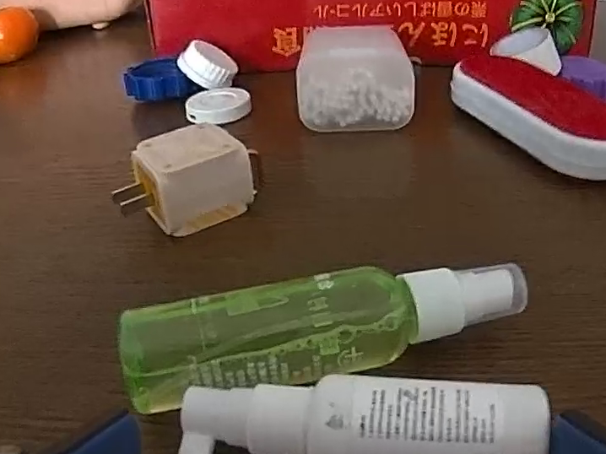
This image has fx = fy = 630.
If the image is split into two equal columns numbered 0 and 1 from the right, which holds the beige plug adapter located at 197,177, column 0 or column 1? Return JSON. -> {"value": "column 1"}
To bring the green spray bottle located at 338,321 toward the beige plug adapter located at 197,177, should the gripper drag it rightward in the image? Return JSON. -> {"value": "no"}
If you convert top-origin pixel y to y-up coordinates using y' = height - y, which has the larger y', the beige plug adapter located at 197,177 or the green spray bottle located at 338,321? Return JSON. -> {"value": "the beige plug adapter"}
